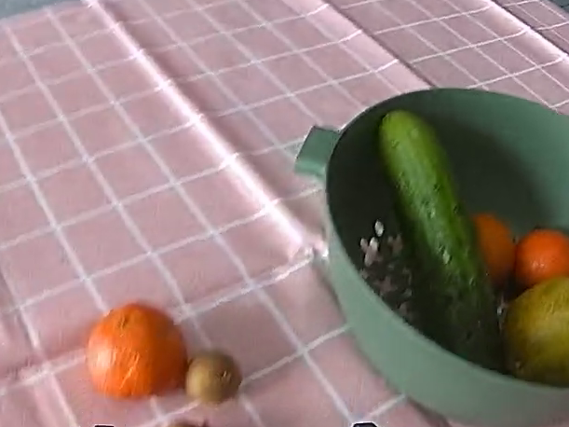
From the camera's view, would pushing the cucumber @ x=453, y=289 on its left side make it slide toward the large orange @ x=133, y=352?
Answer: no
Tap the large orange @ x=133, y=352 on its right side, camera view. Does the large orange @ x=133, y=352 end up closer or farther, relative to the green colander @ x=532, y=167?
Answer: farther
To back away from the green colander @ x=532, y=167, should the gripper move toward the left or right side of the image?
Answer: left
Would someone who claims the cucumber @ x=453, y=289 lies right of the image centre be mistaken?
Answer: no
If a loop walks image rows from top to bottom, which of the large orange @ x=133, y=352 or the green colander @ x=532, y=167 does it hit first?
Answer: the green colander
